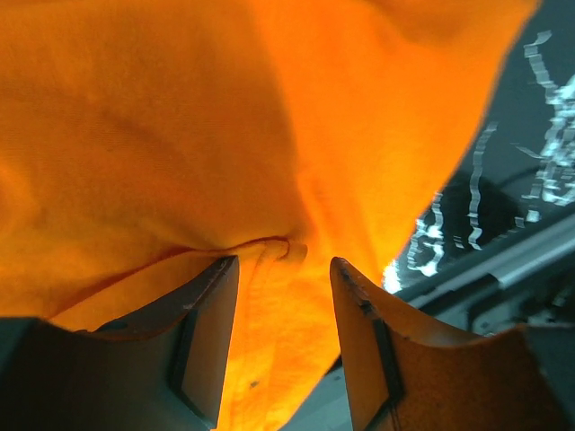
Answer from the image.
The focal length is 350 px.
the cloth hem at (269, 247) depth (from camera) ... 5.7 inches
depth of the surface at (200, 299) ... 3.7 inches
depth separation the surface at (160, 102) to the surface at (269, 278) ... 2.2 inches
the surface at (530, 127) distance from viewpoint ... 7.8 inches
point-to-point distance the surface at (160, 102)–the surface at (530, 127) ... 7.9 inches
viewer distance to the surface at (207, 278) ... 4.4 inches
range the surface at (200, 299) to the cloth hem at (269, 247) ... 2.1 inches
